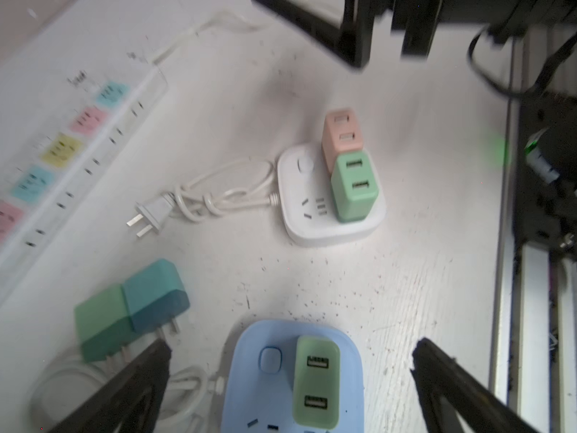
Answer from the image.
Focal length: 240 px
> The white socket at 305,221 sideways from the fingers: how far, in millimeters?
right 16
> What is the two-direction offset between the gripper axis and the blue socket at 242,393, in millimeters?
left 34, down 104
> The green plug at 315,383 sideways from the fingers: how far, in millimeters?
right 15
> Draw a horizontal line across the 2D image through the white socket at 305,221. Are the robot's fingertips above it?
no
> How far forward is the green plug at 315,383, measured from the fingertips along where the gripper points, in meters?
0.022
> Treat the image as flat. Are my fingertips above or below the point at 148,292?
below
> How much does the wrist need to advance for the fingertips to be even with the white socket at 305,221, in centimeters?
13.3
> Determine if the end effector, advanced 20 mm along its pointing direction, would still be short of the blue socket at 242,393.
yes
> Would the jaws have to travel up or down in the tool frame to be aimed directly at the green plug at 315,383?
down
